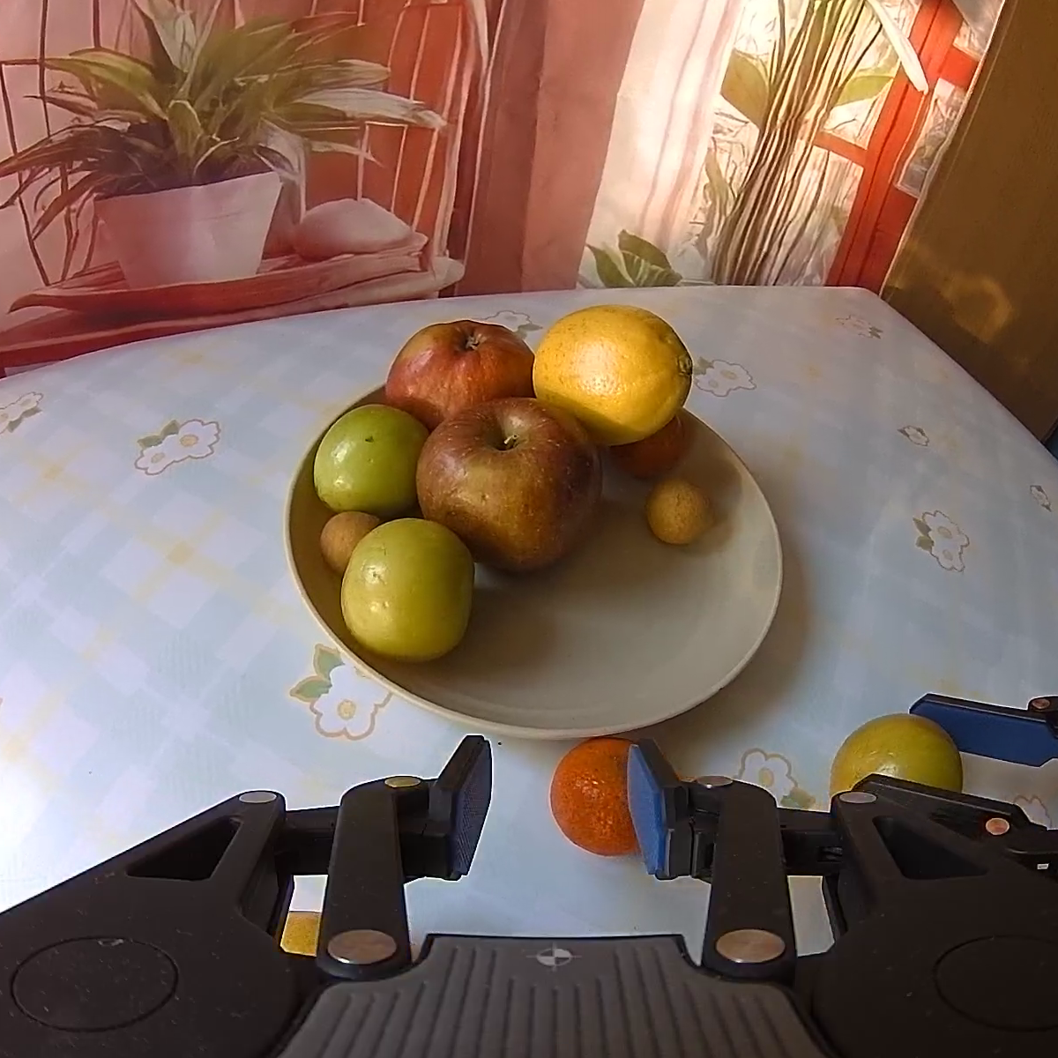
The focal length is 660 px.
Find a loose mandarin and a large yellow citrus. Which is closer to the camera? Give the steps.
Loose mandarin: pixel (592, 799), depth ≈ 18.5 cm
Large yellow citrus: pixel (611, 372), depth ≈ 22.8 cm
Comparison: 18.5 < 22.8
Closer to the camera: loose mandarin
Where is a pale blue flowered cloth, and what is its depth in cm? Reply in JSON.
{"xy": [85, 546], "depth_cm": 23.7}
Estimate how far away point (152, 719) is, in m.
0.201
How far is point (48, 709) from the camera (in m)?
0.192
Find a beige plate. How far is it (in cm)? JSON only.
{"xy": [614, 653], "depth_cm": 24.4}
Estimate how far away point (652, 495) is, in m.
0.274
